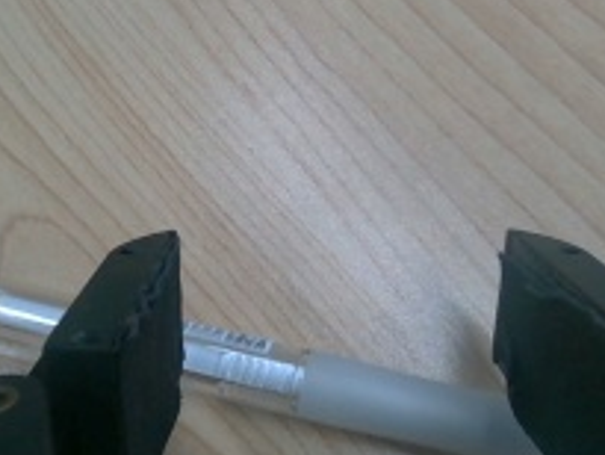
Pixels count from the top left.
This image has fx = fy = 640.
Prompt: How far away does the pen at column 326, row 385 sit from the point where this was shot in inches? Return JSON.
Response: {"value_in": 4}

